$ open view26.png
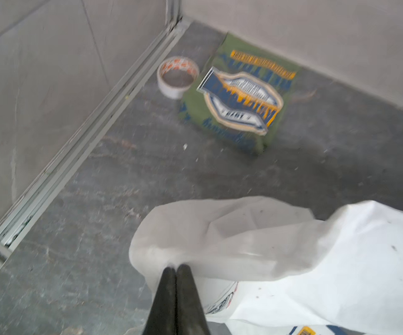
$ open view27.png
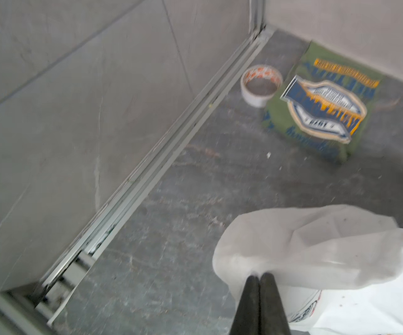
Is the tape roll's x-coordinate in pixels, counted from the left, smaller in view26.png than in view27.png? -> yes
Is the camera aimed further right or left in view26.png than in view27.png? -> right
